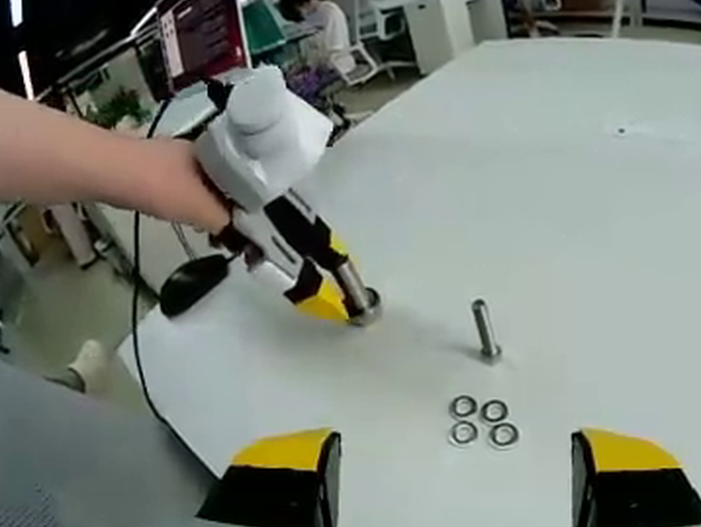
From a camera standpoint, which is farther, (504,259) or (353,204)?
(353,204)

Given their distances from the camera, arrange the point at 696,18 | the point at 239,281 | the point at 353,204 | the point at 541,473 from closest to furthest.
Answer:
the point at 541,473, the point at 239,281, the point at 353,204, the point at 696,18

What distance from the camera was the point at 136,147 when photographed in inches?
9.78

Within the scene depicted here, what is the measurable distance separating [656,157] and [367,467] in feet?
1.513

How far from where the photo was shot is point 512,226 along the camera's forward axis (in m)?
0.392

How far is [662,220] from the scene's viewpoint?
31.2cm

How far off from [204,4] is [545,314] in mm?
760

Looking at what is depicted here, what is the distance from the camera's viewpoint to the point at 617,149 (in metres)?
0.422

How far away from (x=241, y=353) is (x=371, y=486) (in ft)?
0.673

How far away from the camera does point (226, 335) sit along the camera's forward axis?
438 mm

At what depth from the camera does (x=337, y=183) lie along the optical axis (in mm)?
613

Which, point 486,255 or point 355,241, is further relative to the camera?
point 355,241

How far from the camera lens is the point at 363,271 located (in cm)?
42.9

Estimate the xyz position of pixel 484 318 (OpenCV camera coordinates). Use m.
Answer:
(0.088, 0.037, 0.261)

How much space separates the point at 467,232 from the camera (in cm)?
41.3

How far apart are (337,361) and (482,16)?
4133 mm

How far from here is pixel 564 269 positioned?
32.3cm

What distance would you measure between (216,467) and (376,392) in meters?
0.156

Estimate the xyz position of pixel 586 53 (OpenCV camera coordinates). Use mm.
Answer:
(511, -484, 734)

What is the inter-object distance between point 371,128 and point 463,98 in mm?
183

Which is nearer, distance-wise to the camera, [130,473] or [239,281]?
[130,473]

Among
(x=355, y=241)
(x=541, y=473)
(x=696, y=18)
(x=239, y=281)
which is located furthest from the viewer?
(x=696, y=18)

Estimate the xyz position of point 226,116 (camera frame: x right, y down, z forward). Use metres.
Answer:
(-0.082, -0.090, 0.241)
